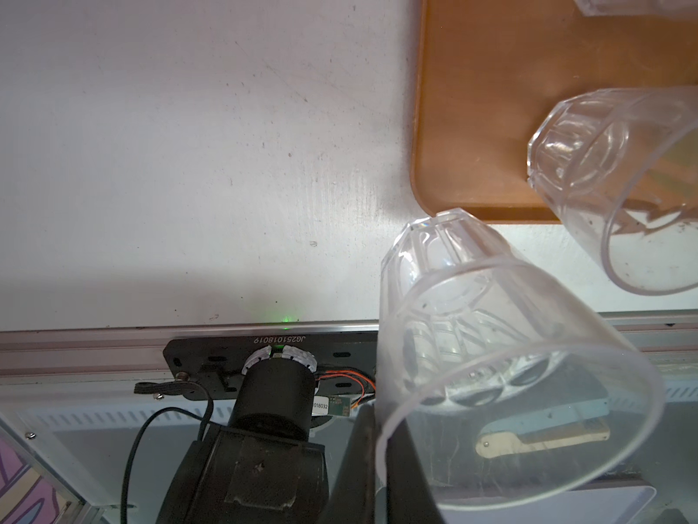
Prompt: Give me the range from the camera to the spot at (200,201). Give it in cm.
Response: 21 centimetres

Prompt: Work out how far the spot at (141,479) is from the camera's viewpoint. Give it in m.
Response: 0.40 metres

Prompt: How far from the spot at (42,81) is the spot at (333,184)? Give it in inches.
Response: 7 inches

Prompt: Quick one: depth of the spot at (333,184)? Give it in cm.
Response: 20 centimetres

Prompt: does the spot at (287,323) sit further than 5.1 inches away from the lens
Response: yes

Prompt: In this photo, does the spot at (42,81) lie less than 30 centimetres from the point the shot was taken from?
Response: yes

